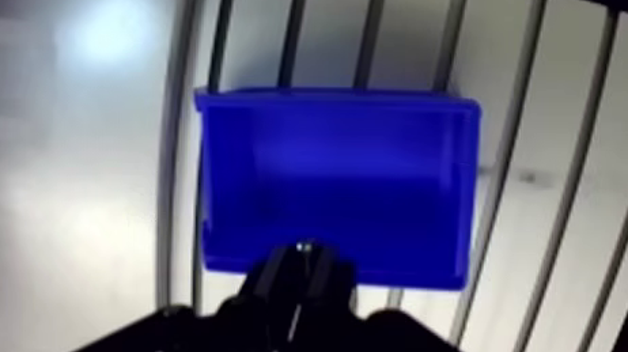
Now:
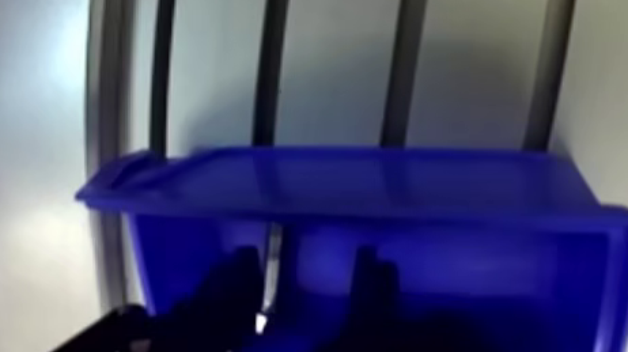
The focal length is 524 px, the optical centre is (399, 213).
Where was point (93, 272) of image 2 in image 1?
[155, 171]
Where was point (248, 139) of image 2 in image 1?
[274, 83]
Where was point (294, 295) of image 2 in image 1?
[296, 179]
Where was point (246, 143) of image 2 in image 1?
[273, 85]
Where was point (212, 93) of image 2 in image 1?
[254, 55]
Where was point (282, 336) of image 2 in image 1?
[284, 203]
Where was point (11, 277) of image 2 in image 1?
[78, 184]
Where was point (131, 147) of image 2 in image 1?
[193, 87]
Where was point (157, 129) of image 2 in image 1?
[214, 74]
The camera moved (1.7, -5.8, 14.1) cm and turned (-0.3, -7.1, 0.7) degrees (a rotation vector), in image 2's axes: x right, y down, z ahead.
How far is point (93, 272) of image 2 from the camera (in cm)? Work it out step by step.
In image 1: (155, 171)
Lens distortion: too large to triangulate
Estimated depth: about 21.7 cm
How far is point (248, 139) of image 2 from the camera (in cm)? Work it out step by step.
In image 1: (274, 83)
Lens distortion: too large to triangulate
Estimated depth: about 19.3 cm
